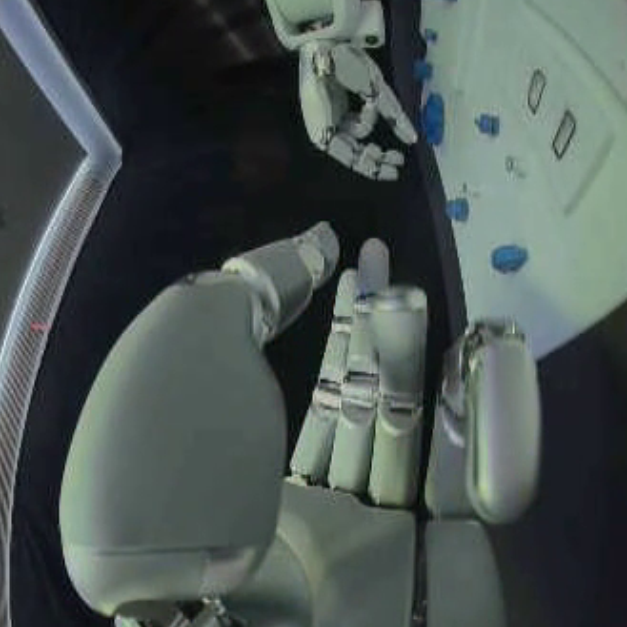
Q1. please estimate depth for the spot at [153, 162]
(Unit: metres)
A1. Close to 1.181 m.

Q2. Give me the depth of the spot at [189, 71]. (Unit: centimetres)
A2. 112.5 cm.

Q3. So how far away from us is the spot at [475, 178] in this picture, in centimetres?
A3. Around 23.5 cm.

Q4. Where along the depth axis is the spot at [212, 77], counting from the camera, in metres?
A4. Depth: 1.159 m.

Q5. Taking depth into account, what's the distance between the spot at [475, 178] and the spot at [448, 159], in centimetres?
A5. Looks like 7.8 cm.

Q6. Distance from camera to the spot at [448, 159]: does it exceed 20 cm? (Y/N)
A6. Y

